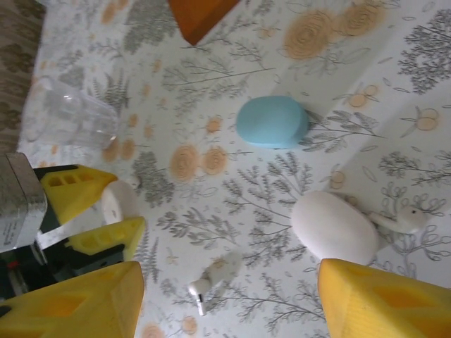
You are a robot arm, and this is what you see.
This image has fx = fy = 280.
Measured along its longest side, the pale blue case is about 5.9 cm.
A gripper closing on the pale blue case needs an opening of about 4.2 cm.
Going straight from the white stemmed earbud @ (x=411, y=218) to the pale blue case @ (x=270, y=121) covers 11.6 cm.
